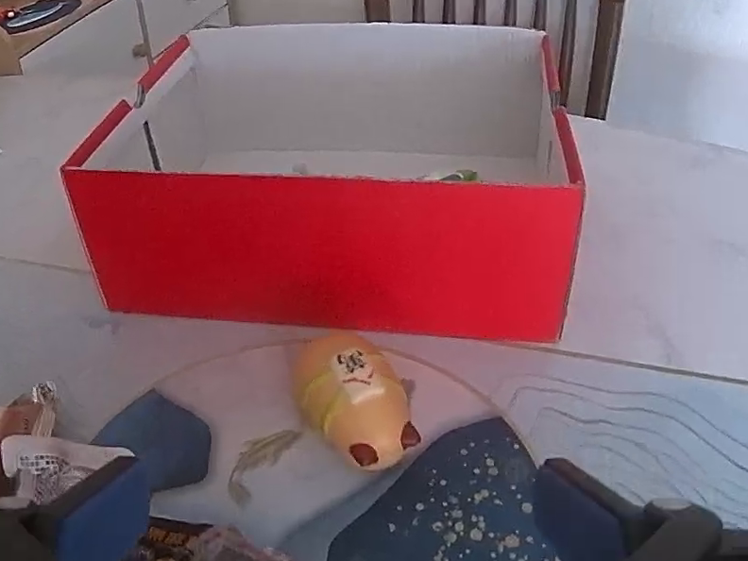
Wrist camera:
If your backpack had only a little room left, which would be easier to squeeze in: the red box @ (263, 184) or the yellow toy?

the yellow toy

If told to leave out the wider object, which of the red box @ (263, 184) or the yellow toy would you keep?

the yellow toy

